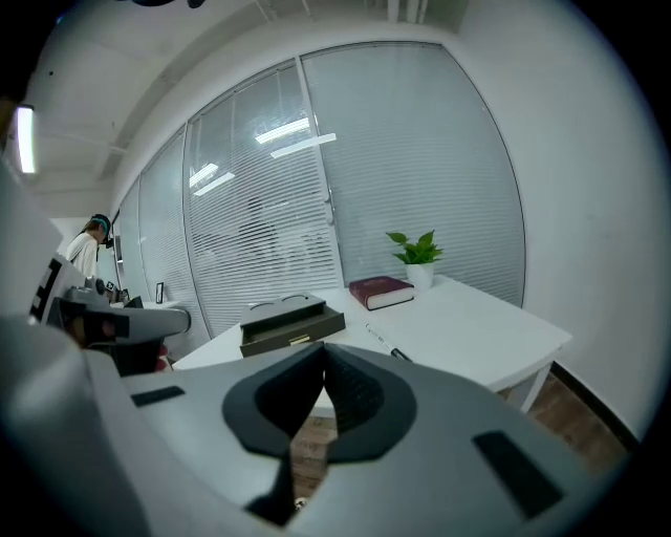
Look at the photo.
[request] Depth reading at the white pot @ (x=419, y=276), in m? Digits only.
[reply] 0.502
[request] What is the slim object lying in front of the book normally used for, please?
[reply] Writing or drawing
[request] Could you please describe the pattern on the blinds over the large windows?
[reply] The blinds have a pattern of thin, closely spaced horizontal lines.
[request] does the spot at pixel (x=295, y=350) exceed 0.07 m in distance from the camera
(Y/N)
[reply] Y.
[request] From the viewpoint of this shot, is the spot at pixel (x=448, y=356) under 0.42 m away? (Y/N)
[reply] Y.
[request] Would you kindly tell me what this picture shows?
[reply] A fisheye view past a grey and black gripper shows a white table with a potted plant, a dark red book, a pen and a dark box-like drawer, with large blind-covered windows behind it and a person off to the left.
